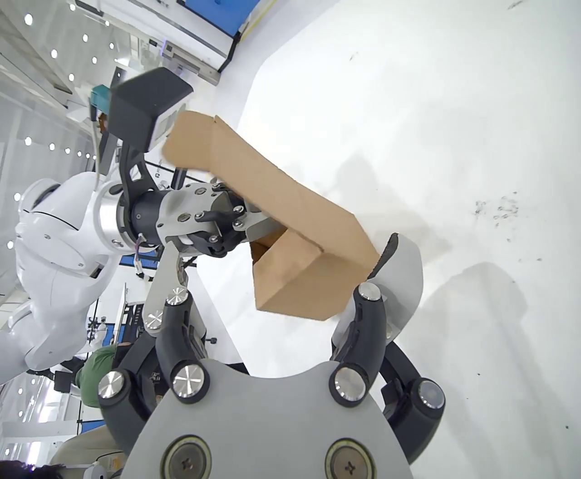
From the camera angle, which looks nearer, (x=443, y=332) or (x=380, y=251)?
(x=443, y=332)

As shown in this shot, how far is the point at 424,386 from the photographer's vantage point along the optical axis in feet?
0.22

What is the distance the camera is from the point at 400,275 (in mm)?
79

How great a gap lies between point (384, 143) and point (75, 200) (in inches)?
12.21

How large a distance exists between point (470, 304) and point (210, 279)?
479mm

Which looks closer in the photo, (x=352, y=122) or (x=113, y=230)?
(x=113, y=230)

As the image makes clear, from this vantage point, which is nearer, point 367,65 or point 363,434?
point 363,434

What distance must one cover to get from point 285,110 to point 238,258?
0.29 m

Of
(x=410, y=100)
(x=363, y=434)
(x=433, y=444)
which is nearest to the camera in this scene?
(x=363, y=434)

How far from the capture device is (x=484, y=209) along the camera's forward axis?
13.2 centimetres

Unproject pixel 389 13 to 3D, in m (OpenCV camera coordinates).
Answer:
(0.137, -0.256, 0.232)

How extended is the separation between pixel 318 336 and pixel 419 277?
17.1 cm

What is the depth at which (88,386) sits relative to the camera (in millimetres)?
1614

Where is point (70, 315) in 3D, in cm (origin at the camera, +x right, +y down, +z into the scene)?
(-25.7, 10.8, 26.4)

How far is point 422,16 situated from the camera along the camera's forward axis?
0.20m

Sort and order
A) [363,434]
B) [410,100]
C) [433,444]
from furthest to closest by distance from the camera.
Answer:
[410,100], [433,444], [363,434]

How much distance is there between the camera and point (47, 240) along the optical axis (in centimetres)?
20.6

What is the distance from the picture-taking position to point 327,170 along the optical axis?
0.27 meters

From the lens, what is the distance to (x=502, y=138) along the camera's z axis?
0.13 metres

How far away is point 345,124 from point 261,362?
327 millimetres

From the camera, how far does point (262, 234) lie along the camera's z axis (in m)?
0.18

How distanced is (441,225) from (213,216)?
0.18m

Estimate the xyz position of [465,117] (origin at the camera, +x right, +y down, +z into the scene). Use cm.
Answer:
(14.6, -8.5, 15.1)
